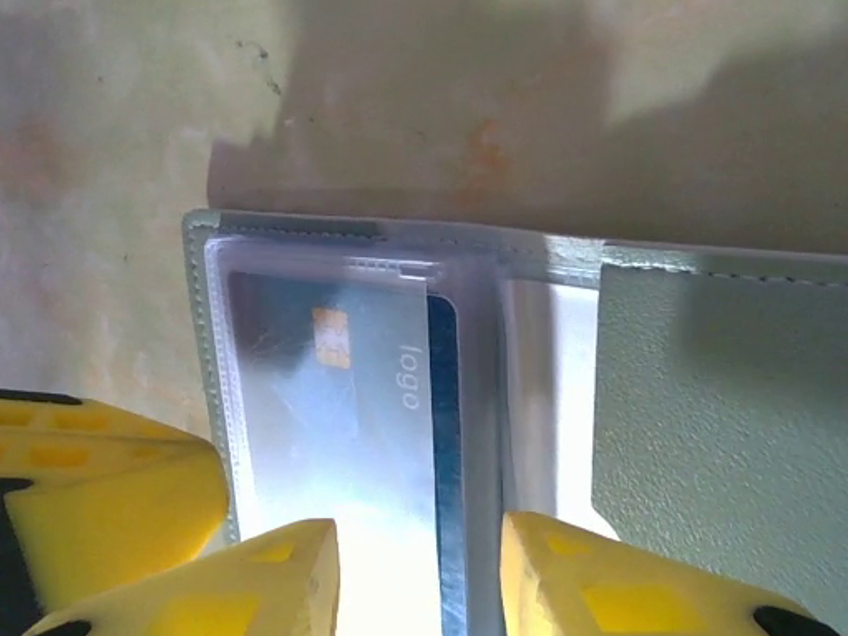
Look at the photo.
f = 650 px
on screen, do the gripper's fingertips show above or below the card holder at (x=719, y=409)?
below
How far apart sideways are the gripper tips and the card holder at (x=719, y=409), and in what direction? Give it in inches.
right: 1.6
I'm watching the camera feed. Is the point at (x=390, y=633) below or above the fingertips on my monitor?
below
